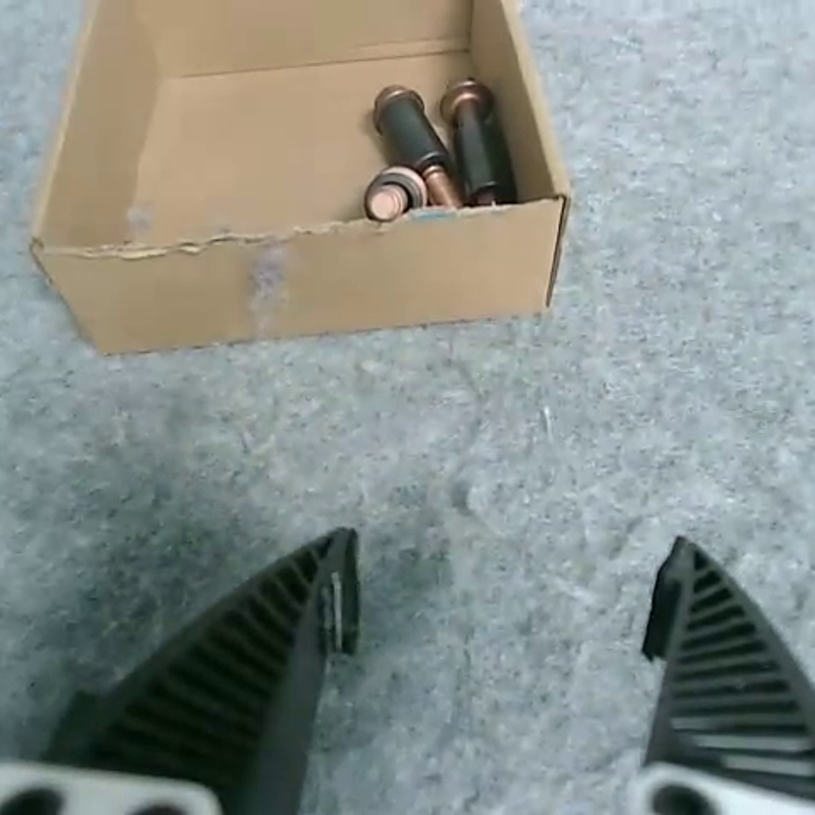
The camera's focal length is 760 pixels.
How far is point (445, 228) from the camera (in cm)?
21.4
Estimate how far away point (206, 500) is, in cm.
22.0
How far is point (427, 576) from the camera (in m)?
0.204
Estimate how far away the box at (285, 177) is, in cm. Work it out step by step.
Real size: about 15.0 cm
Endpoints: (44, 177), (567, 177)
Apparent size = 567 - 44 = 523 px
Depth = focal length * real size / apparent size = 760 * 15.0 / 523 = 21.8 cm
